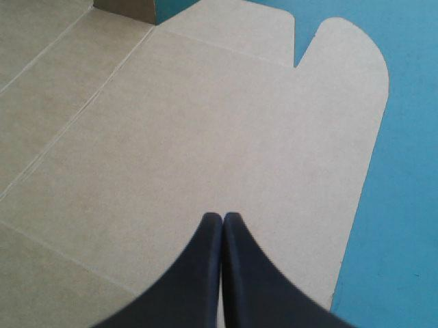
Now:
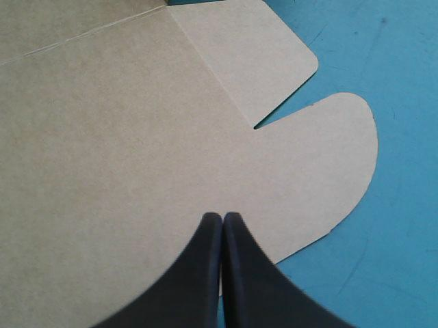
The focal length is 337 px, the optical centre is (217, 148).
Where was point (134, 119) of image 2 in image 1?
[113, 183]
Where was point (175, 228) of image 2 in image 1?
hidden
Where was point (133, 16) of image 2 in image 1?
[106, 82]
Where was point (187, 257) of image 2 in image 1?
on the gripper
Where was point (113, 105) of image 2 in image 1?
[92, 172]
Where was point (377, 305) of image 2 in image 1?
out of view
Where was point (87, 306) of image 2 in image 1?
out of view
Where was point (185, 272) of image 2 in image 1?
on the gripper
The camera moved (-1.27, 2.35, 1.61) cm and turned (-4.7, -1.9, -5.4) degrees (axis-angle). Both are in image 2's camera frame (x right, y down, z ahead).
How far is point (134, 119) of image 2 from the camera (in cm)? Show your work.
In image 1: (113, 183)
Lens distortion: small
Without the rotation = (113, 183) rotated by (4.7, 1.9, 5.4) degrees = (124, 146)
Parallax in y = 146 - 119 = 27 px
Pixels from centre = 146 - 148 = -2 px
Depth = (focal length * move down - pixels from centre * move ahead) / parallax = (337 * 2.35 - (-2) * 1.61) / 27 = (791.95 - (-3.22)) / 27 = 795.17 / 27 = 29.5 cm
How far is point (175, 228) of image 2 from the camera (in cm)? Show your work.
In image 1: hidden, so can't triangulate
Depth by eye ~ 24.5 cm
